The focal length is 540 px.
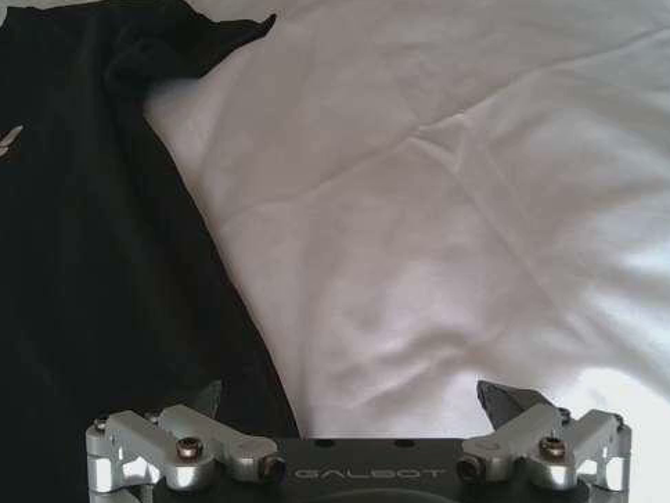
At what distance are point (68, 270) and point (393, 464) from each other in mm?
278

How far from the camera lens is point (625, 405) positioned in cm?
22.1

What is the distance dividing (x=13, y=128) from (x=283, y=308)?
350 millimetres

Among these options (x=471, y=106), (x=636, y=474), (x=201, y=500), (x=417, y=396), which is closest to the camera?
(x=201, y=500)

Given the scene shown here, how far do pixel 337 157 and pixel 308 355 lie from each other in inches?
5.20

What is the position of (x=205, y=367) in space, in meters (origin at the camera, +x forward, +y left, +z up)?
(0.270, 0.065, -0.059)

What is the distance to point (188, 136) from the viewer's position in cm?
39.8

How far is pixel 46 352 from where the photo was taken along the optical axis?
0.300m

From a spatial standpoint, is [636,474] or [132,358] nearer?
[636,474]

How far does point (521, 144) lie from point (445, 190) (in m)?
0.049

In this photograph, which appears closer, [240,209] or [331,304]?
[331,304]

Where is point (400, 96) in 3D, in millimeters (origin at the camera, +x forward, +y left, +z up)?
(354, -43, 100)

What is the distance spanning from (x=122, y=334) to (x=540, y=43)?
0.310 meters

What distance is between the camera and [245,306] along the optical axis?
11.81 inches

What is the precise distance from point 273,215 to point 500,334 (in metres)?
0.152

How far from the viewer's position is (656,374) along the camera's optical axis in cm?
22.4

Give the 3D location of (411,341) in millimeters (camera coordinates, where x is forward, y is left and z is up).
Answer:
(262, -37, -44)

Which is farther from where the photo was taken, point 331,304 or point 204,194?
point 204,194

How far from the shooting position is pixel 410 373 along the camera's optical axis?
0.255 meters

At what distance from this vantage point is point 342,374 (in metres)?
0.263

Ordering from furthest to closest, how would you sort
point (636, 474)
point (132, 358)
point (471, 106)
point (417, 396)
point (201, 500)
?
point (471, 106)
point (132, 358)
point (417, 396)
point (636, 474)
point (201, 500)

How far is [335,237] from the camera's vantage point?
30.9 cm

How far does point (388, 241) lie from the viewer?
296 mm
